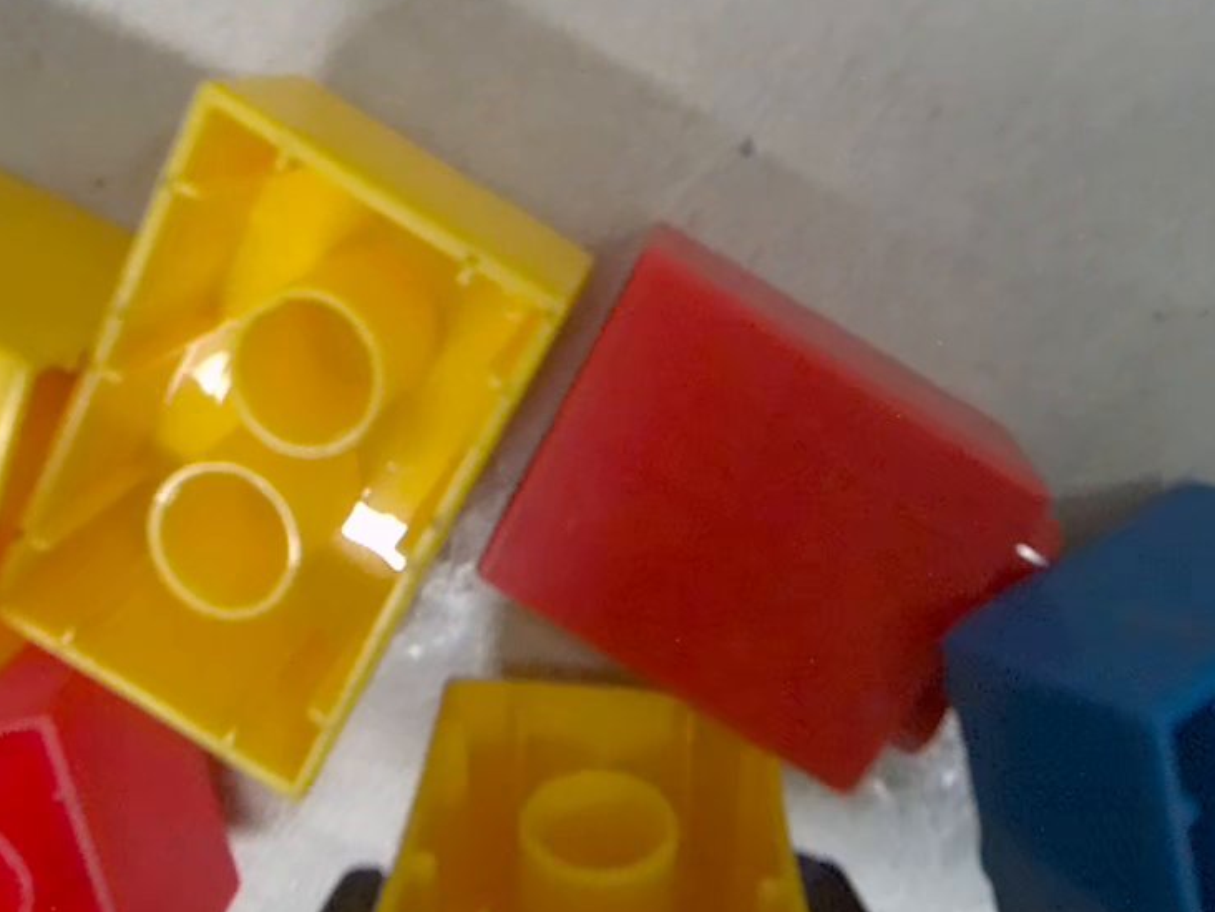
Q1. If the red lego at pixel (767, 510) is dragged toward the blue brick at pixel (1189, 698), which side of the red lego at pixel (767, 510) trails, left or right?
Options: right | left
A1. left

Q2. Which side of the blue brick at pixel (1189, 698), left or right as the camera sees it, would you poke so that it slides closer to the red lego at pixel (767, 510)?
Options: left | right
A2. right

